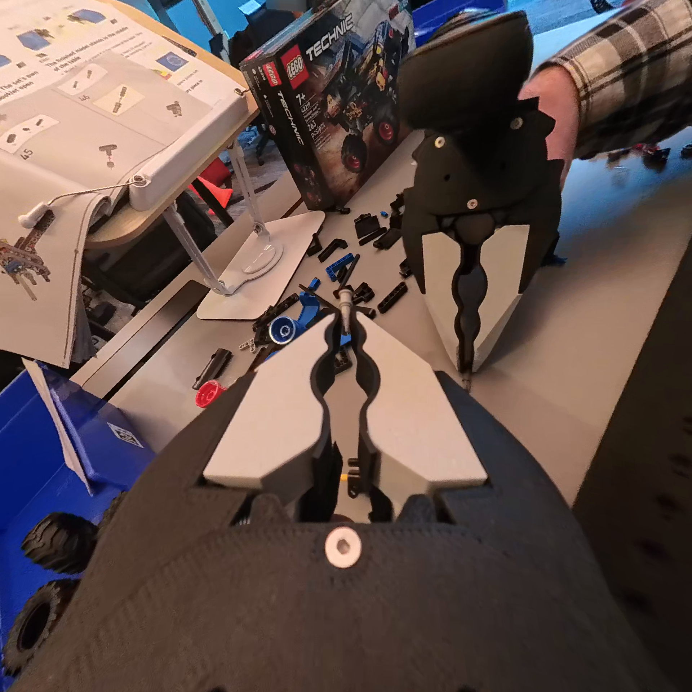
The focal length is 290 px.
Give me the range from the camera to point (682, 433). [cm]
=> ~13.9 cm
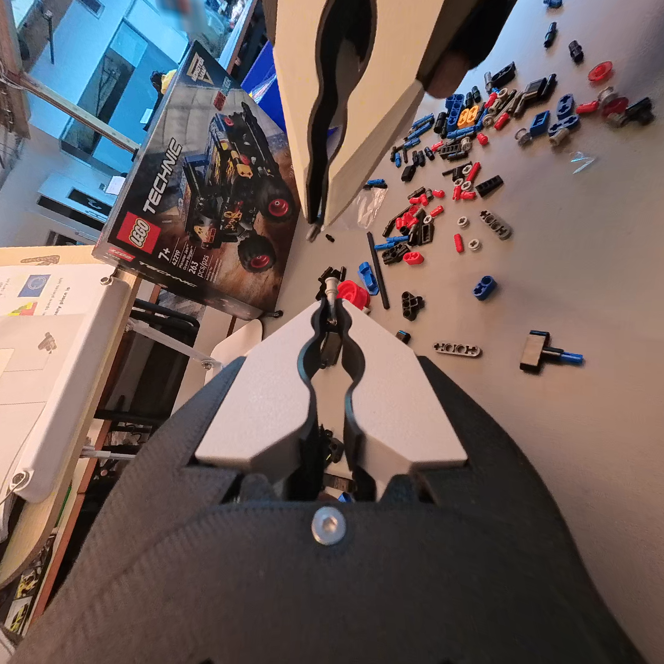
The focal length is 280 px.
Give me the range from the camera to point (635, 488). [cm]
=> ~11.6 cm
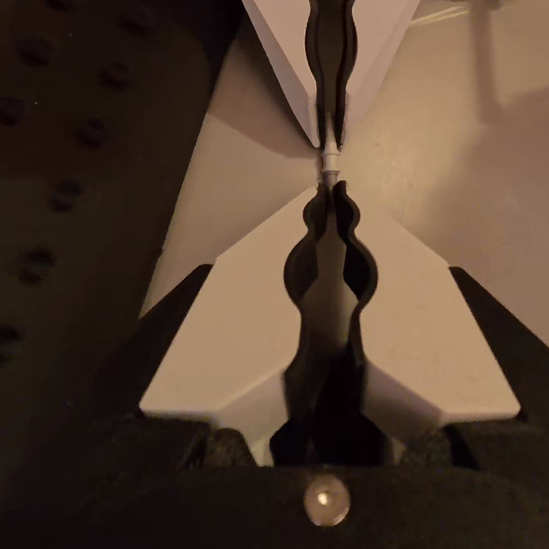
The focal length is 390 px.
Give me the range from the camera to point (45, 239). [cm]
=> ~12.5 cm
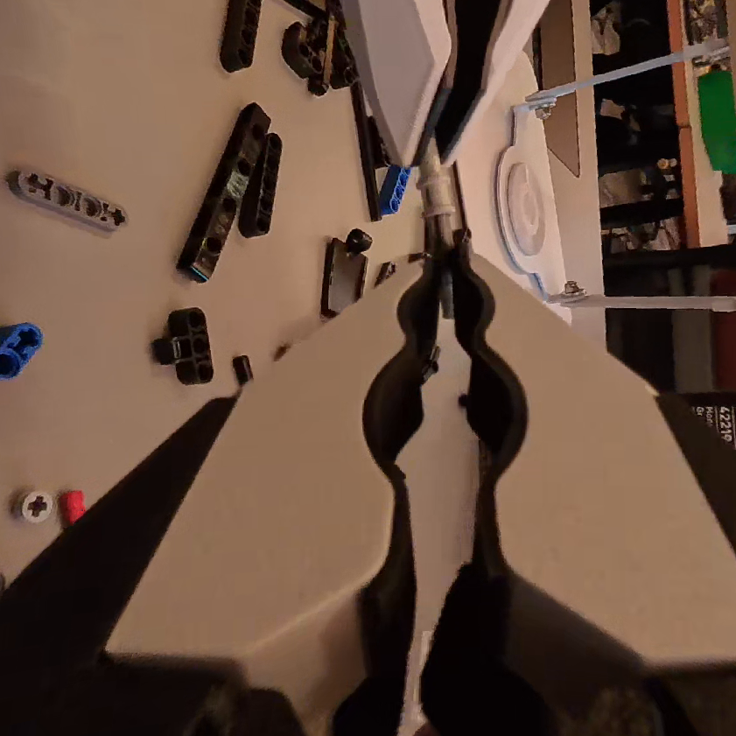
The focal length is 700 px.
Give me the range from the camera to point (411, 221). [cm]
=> ~35.1 cm
